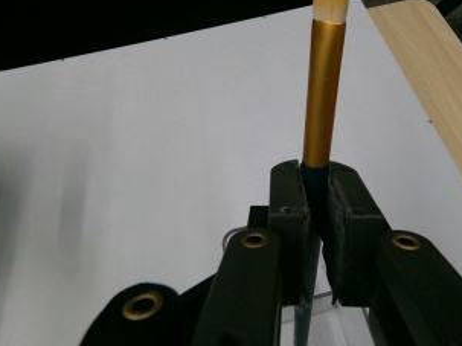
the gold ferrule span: 3.6 cm
